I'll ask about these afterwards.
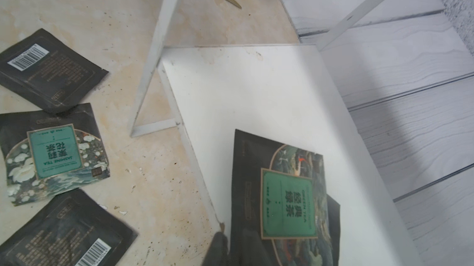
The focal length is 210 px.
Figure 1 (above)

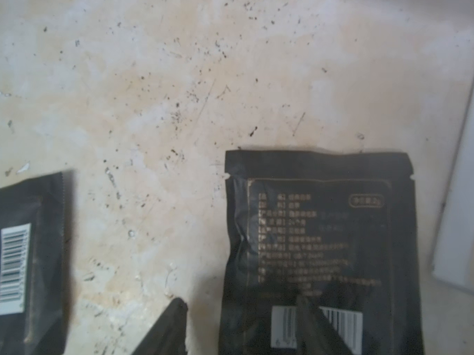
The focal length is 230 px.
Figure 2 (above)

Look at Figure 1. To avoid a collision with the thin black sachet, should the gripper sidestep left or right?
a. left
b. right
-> b
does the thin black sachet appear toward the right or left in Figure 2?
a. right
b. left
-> a
